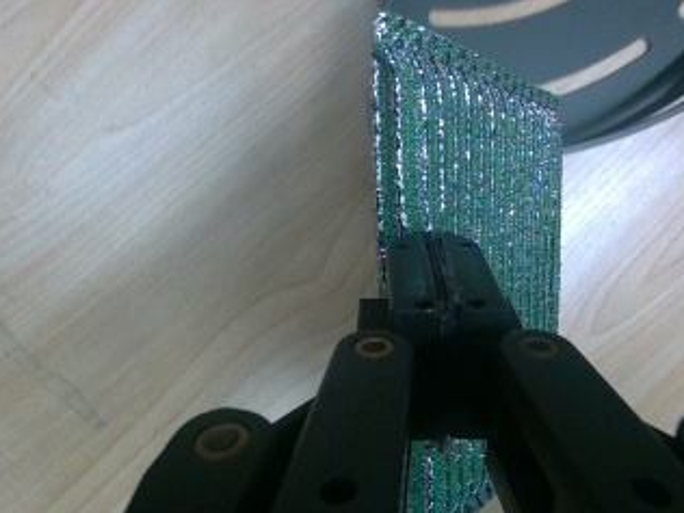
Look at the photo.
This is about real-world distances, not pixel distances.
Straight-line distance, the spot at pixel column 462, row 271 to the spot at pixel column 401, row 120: 4.7 centimetres.
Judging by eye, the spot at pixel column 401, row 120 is 12.0 centimetres from the camera.
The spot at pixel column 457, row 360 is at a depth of 8.1 centimetres.
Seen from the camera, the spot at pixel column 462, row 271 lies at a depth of 9.4 centimetres.
